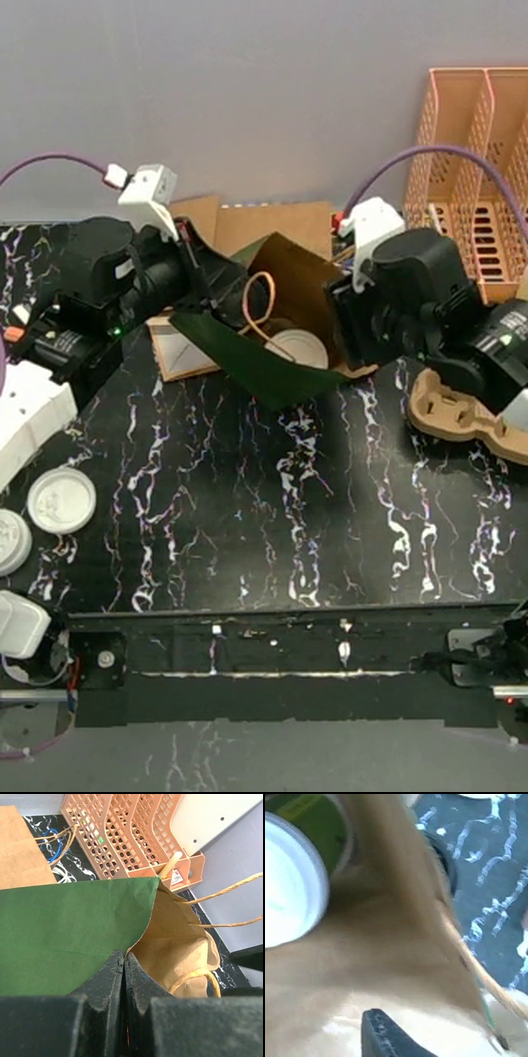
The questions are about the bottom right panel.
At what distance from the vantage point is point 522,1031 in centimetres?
39.2

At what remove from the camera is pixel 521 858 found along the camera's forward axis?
47.3 cm

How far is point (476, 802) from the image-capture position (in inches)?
18.57

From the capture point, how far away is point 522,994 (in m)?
0.449

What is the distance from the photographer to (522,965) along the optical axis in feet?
1.503

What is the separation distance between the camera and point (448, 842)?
0.461 meters

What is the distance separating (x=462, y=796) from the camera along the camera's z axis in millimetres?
469
